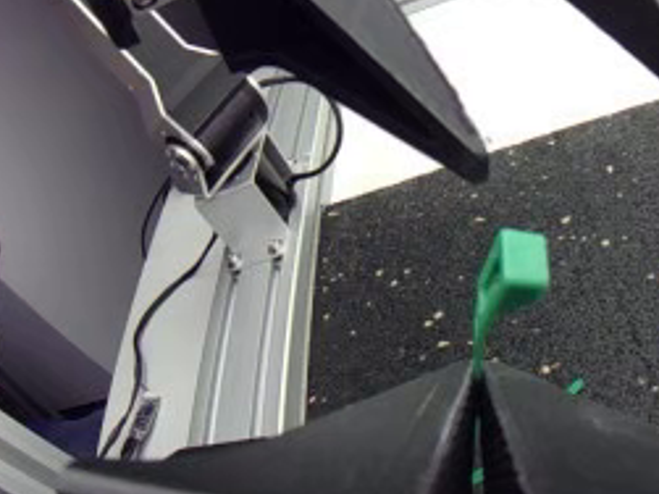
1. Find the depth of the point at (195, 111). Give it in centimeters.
40.6cm
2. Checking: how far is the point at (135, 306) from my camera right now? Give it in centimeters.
59.6cm
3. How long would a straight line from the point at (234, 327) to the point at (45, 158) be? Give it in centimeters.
133.9cm
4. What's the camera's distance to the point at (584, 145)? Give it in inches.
16.1in
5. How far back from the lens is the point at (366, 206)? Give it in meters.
0.488m
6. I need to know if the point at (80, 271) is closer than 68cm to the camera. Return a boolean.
false
